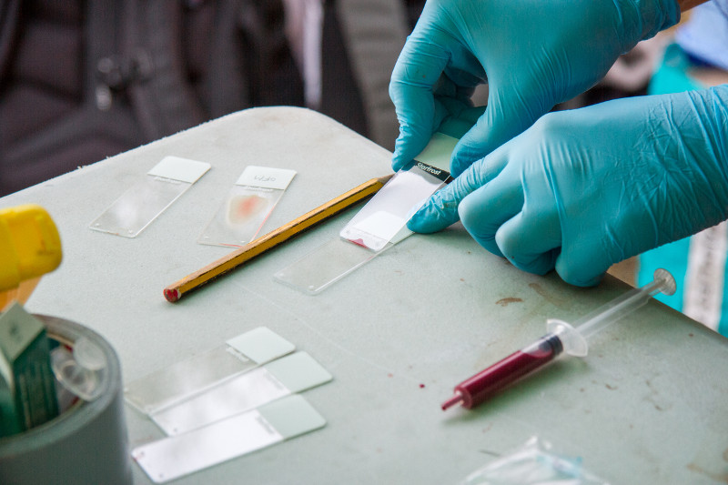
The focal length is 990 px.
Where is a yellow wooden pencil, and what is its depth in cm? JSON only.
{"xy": [273, 239], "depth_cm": 47.9}
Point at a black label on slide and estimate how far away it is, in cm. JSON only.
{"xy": [428, 169], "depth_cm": 51.9}
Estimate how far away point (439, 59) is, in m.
0.527
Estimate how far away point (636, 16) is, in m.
0.505
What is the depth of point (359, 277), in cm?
46.3
